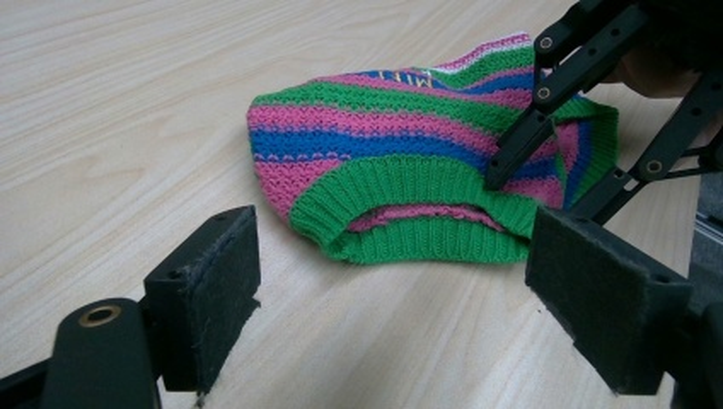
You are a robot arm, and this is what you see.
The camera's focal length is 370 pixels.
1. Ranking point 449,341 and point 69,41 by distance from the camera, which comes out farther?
Point 69,41
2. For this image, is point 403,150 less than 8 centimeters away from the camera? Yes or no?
No
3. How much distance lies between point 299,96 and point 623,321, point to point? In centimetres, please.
15 centimeters
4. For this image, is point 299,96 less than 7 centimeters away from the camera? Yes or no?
No
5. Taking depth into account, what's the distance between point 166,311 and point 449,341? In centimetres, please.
11 centimeters
